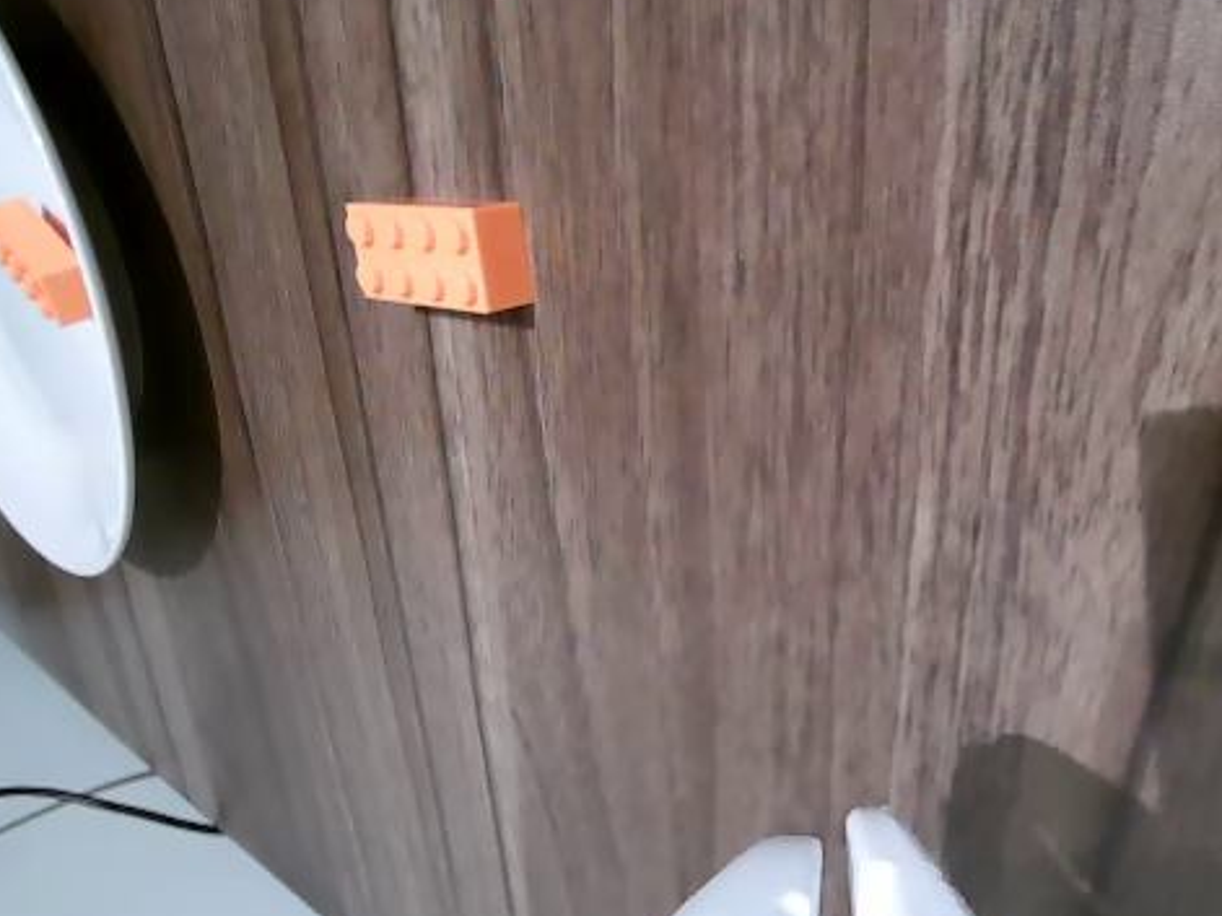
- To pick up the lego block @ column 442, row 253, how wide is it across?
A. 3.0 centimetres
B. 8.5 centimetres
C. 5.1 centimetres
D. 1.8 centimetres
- D
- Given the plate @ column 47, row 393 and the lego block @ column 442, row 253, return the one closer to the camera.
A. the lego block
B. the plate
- A
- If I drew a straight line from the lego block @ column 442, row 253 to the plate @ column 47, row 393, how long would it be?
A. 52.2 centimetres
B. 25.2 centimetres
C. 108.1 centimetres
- B
